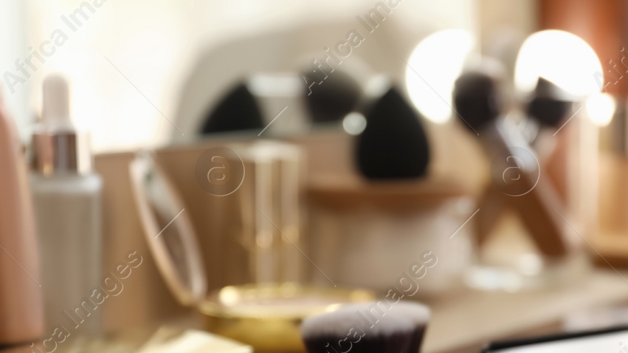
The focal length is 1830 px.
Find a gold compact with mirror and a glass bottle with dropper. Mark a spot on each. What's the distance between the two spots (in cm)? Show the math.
Gold compact with mirror: at (229, 301), depth: about 72.5 cm
Glass bottle with dropper: at (66, 215), depth: about 66.5 cm
Difference in the image plane: about 6.3 cm
Depth difference = 72.5 - 66.5 = 6.0 cm
Straight-line distance = sqrt(difference in the image plane^2 + depth difference^2) = sqrt(6.3^2 + 6.0^2) = 8.7 cm
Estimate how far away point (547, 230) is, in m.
0.865
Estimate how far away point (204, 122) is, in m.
0.773
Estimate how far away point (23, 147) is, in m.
0.661
